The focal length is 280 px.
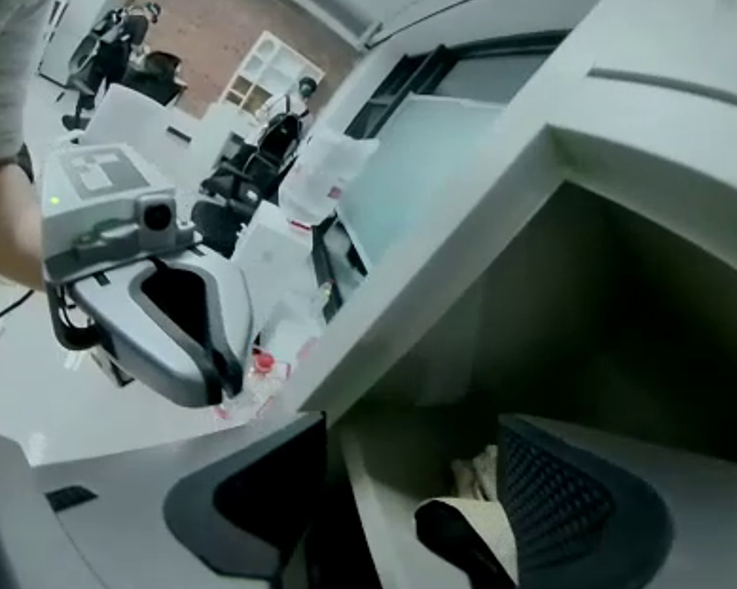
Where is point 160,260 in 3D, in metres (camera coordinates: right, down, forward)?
(-0.129, -0.019, 0.159)

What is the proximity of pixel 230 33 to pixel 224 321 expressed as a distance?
482.9 centimetres

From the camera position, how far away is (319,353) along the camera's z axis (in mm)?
178

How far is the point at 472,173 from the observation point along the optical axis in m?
0.119

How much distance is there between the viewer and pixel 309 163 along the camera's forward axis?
119.1 cm

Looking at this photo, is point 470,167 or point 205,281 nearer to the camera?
point 470,167

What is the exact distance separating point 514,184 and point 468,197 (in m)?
0.021

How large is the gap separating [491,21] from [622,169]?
8.912 ft

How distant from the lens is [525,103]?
0.103 metres

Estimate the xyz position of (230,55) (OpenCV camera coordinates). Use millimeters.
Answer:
(-2034, -3203, 3057)

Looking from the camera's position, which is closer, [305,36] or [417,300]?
[417,300]

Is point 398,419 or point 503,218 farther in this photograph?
point 398,419

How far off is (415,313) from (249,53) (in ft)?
15.542

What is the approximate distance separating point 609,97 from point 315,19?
4776mm

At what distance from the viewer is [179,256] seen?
6.66 inches

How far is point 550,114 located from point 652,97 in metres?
0.042

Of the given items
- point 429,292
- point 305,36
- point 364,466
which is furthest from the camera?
point 305,36

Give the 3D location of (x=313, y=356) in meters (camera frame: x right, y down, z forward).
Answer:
(-0.036, 0.040, 0.183)

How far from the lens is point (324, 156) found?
1.194 m

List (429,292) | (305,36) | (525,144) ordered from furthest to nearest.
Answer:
(305,36) → (429,292) → (525,144)

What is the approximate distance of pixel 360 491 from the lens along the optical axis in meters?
0.173

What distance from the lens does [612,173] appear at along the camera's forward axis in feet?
0.256

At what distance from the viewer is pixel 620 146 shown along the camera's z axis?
0.214 ft
